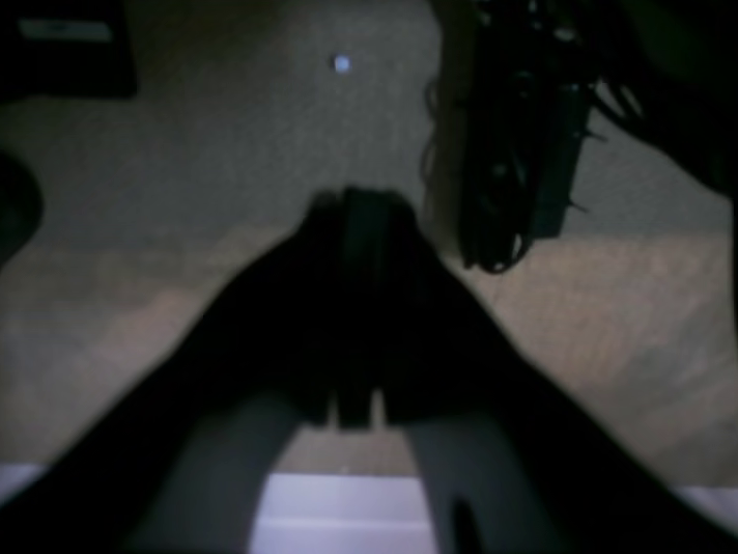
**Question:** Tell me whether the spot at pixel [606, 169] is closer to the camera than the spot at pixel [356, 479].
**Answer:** Yes.

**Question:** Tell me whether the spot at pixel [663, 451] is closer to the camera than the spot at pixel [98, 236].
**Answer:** No.

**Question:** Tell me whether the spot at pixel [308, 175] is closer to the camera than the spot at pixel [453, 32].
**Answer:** No.

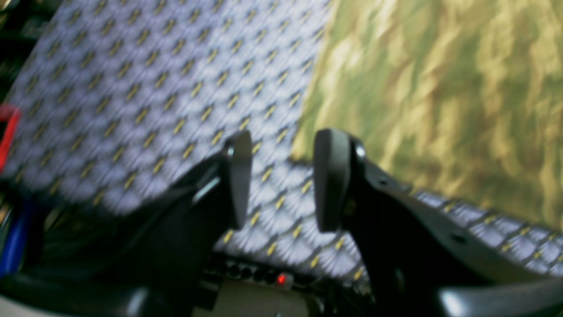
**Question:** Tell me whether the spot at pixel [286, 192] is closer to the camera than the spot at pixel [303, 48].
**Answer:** Yes.

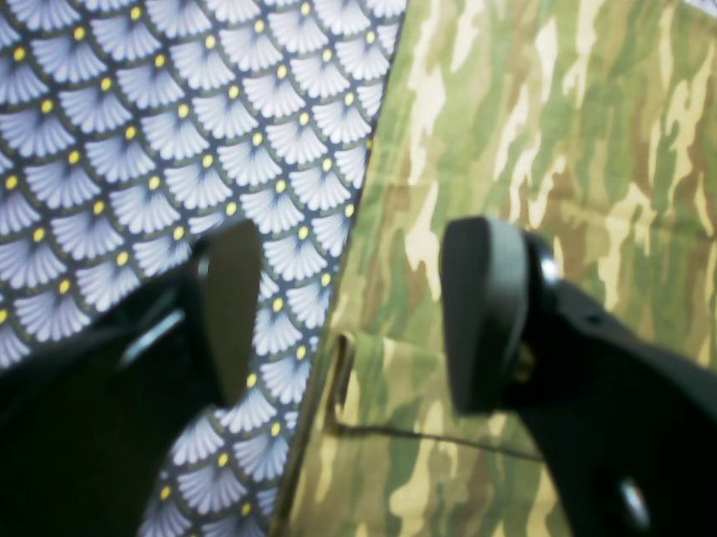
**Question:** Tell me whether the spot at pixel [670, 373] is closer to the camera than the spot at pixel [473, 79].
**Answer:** Yes.

